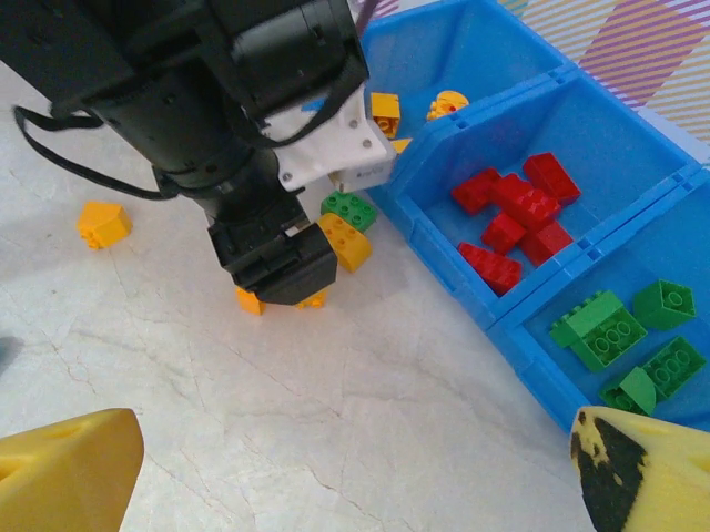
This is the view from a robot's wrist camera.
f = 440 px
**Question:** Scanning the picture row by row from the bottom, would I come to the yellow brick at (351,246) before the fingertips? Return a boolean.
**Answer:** False

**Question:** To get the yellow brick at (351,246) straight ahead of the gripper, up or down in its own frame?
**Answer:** Down

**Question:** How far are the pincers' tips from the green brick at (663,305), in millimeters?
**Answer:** About 424 mm

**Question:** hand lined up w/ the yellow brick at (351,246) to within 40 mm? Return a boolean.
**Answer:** False

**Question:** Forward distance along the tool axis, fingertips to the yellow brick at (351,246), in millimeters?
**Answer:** About 312 mm

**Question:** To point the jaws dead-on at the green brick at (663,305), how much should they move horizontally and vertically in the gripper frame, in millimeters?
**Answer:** Right 289 mm; down 137 mm

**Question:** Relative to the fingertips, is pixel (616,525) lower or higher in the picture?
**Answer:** Lower

